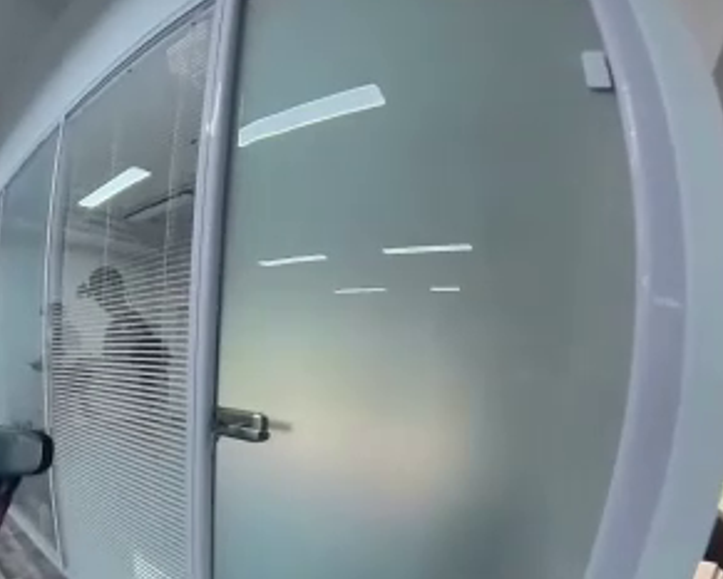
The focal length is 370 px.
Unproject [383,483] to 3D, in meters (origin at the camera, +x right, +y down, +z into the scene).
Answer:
(0.056, 0.365, 0.667)

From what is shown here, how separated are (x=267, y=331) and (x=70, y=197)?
4.010ft

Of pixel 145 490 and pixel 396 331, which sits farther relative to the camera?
pixel 145 490

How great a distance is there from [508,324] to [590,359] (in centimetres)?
14.2

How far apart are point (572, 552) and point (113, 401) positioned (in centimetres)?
132.5

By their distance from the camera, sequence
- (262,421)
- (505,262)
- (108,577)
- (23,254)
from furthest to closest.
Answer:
(23,254) > (108,577) > (262,421) > (505,262)

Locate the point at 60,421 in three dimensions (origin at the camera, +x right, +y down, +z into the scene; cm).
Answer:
(-126.7, 47.9, 120.2)

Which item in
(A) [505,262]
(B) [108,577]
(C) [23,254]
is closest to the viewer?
(A) [505,262]

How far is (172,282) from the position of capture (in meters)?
0.98

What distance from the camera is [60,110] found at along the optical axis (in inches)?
59.80

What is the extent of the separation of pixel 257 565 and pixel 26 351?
1673 millimetres

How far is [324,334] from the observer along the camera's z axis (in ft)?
2.58

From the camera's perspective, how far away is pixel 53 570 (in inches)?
42.77

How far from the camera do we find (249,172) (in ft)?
3.12

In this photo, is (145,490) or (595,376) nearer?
(595,376)

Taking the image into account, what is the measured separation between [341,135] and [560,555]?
0.91 metres

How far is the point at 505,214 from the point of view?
2.243 feet

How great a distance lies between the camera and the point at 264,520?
0.75 meters

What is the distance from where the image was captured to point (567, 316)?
608 millimetres

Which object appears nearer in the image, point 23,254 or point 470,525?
point 470,525

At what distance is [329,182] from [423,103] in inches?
9.76

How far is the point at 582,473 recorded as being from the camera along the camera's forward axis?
21.19 inches

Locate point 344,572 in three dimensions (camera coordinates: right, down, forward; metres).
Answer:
(-0.010, 0.588, 0.648)
